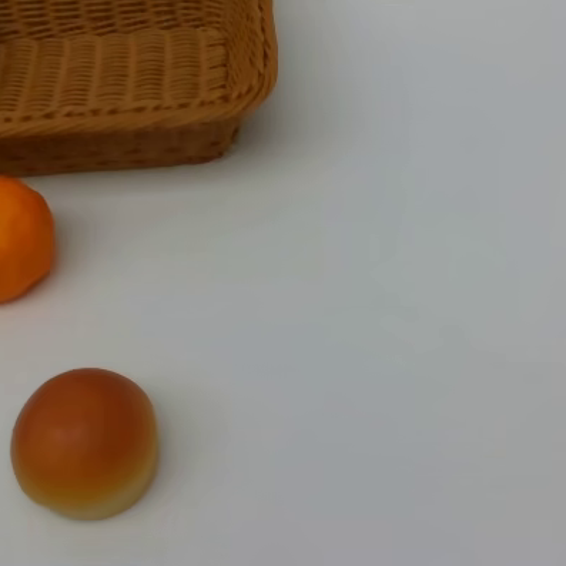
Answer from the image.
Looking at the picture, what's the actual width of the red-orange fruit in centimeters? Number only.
6.5
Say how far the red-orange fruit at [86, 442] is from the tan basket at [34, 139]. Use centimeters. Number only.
20.4
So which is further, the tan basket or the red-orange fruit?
tan basket
